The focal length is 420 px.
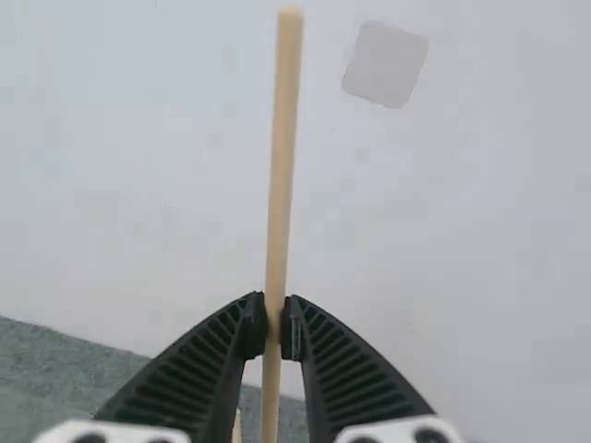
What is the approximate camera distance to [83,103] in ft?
1.30

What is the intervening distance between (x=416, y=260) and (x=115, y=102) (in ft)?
1.07

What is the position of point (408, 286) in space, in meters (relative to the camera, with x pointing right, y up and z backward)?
(0.106, -0.066, -0.424)

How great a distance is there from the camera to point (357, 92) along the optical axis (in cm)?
35.8

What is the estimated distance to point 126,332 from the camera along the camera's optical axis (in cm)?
49.6

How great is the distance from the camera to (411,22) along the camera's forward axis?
13.09 inches

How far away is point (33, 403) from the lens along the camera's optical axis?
15.43 inches

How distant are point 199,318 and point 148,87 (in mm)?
253

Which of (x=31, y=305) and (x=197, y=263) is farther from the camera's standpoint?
(x=31, y=305)

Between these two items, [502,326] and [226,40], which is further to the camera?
[502,326]

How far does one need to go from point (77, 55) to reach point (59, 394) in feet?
1.06

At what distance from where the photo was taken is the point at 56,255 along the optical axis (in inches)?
18.43

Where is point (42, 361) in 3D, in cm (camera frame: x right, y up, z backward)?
(-27.5, -14.6, -43.7)

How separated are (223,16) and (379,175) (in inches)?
7.52

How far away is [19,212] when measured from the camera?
454 mm

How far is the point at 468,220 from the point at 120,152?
0.34 meters

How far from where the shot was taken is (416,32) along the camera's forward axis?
33.5cm

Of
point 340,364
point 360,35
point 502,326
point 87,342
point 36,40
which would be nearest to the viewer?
point 340,364

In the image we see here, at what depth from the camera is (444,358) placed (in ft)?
1.48

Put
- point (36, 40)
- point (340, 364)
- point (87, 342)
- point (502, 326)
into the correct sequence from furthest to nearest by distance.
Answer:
point (87, 342) → point (502, 326) → point (36, 40) → point (340, 364)

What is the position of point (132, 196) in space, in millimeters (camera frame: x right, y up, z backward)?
(-176, 27, -429)

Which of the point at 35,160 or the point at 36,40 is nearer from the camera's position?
the point at 36,40

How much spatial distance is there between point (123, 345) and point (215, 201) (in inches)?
8.34
